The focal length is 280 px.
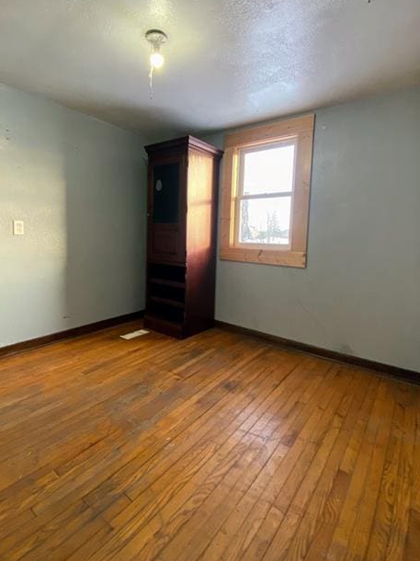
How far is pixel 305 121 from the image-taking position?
2589mm

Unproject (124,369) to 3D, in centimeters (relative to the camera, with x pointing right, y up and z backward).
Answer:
(-71, -71, -237)

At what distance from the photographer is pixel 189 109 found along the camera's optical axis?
2.60 meters

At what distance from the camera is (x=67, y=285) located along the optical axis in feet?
9.52

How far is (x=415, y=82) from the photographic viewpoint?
6.71 feet

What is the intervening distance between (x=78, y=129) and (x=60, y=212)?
90 cm

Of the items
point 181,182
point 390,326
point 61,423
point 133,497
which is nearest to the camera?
point 133,497

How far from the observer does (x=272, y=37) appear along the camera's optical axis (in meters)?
1.57

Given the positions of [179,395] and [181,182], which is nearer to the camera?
[179,395]

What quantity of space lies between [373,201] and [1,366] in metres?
3.38

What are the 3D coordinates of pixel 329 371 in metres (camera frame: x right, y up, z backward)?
(1.00, -0.74, -2.51)

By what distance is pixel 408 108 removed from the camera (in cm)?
216

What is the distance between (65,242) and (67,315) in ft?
2.52

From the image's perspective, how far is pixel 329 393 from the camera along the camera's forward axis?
2.17m

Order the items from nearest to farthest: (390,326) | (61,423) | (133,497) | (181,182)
(133,497), (61,423), (390,326), (181,182)

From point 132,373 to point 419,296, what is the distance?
234 centimetres

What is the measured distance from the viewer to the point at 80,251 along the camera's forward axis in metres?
2.97

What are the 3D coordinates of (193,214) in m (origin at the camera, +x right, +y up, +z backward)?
(-0.18, 0.72, -2.96)

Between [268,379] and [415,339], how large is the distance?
3.94 ft

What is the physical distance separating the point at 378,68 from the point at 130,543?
2915 millimetres

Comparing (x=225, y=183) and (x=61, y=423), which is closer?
(x=61, y=423)

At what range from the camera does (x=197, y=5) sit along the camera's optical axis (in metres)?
1.32

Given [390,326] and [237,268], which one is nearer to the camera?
[390,326]
